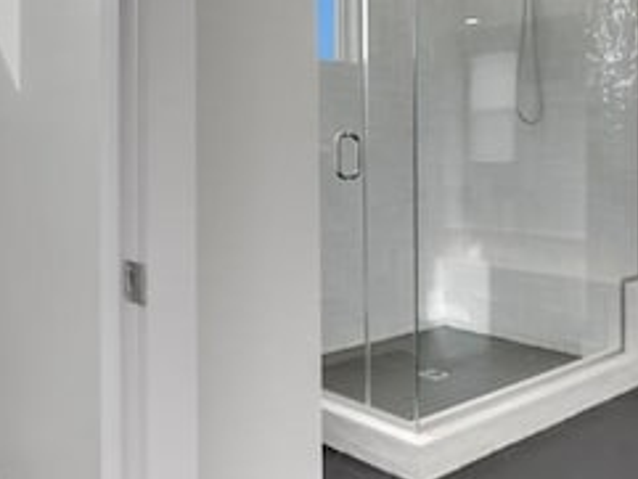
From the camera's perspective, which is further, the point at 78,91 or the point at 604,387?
the point at 604,387

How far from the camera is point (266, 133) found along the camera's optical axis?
45.7 inches

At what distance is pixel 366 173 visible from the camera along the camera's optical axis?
2976mm

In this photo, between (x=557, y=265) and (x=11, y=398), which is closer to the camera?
(x=11, y=398)

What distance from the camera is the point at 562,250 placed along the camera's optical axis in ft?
12.2

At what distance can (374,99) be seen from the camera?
9.62ft

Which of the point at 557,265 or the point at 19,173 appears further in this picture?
the point at 557,265

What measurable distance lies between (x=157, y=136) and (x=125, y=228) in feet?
0.47

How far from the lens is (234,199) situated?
3.70 feet

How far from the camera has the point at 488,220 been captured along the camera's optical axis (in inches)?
144

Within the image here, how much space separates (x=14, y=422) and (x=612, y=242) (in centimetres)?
284

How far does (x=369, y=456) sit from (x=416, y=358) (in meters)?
0.42

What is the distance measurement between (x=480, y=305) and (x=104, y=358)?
274 centimetres

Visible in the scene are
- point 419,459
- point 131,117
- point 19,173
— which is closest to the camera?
point 131,117

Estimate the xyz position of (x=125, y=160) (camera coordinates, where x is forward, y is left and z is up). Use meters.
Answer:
(1.03, 0.28, 0.12)

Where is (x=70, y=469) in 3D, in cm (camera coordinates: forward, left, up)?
(174, 59, -53)

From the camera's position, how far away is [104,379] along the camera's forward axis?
1.11 m

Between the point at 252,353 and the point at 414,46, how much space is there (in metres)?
2.10

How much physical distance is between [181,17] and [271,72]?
0.63 ft

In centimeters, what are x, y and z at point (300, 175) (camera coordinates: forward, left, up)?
(121, 4, 11)

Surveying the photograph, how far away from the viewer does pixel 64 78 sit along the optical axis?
5.34 ft

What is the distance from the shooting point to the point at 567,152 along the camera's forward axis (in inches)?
145

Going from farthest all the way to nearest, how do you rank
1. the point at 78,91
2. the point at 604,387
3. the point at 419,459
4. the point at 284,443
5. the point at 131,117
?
1. the point at 604,387
2. the point at 419,459
3. the point at 78,91
4. the point at 284,443
5. the point at 131,117
